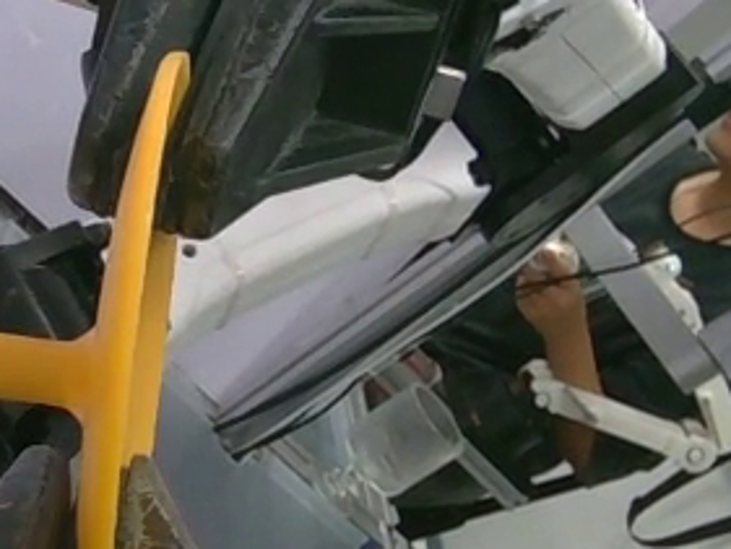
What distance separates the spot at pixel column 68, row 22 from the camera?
about 0.721 metres
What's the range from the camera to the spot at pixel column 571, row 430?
about 1.630 metres
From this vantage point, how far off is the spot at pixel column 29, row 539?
about 0.102 metres
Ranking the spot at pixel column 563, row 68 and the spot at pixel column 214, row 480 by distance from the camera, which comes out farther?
the spot at pixel column 214, row 480
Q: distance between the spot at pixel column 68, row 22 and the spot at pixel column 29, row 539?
about 0.668 metres
